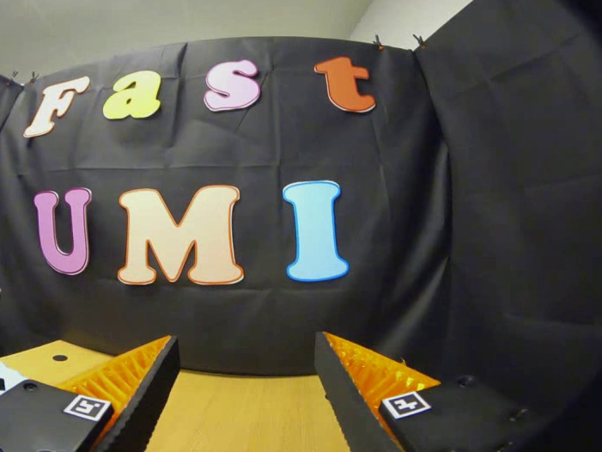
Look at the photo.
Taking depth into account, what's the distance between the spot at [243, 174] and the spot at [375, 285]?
55.3 centimetres
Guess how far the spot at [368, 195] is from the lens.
83.6 centimetres
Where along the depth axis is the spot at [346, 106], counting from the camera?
87.3 centimetres
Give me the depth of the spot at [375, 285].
80.5 centimetres
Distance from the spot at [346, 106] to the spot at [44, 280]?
128.2 centimetres
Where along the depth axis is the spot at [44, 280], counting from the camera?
61.9 centimetres
